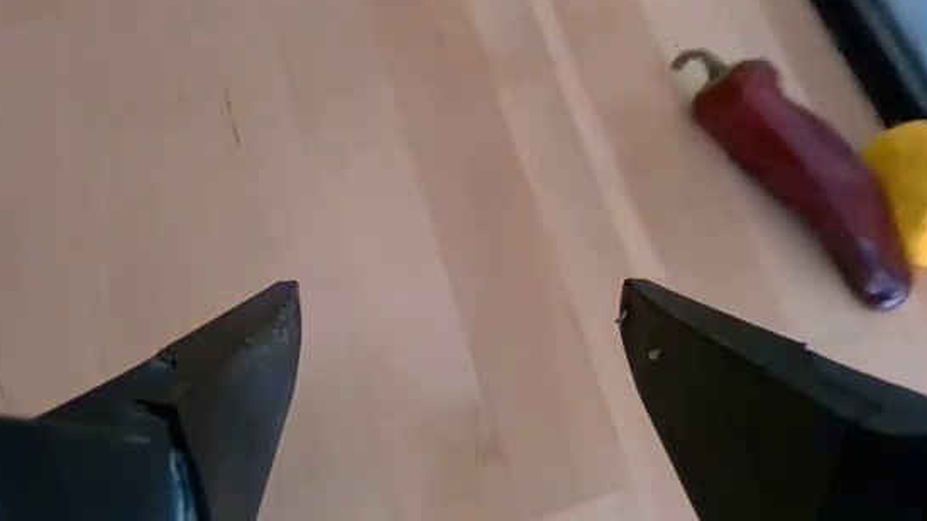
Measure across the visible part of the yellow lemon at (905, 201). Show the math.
Real size ≈ 5.5 cm
Endpoints: (905, 124), (905, 247)
Size in pixels = 247 − 124 = 123 px
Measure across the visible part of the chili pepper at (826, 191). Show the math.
Real size ≈ 13.6 cm
Endpoints: (695, 49), (910, 283)
Size in pixels = √((910 − 695)² + (283 − 49)²) = 318 px
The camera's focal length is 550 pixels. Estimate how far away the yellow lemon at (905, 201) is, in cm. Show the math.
Distance from the camera = focal length × real size ÷ size in pixels = 550 × 5.5 ÷ 123 = 24.6 cm
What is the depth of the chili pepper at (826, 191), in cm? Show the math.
Distance from the camera = focal length × real size ÷ size in pixels = 550 × 13.6 ÷ 318 = 23.5 cm
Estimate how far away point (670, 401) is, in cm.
8.9
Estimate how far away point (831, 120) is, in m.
0.28
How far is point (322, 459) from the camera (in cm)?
20.6
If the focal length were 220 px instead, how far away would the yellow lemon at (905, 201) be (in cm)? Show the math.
Distance from the camera = focal length × real size ÷ size in pixels = 220 × 5.5 ÷ 123 = 9.8 cm
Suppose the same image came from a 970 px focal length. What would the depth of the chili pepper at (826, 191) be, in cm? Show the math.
Distance from the camera = focal length × real size ÷ size in pixels = 970 × 13.6 ÷ 318 = 41.5 cm
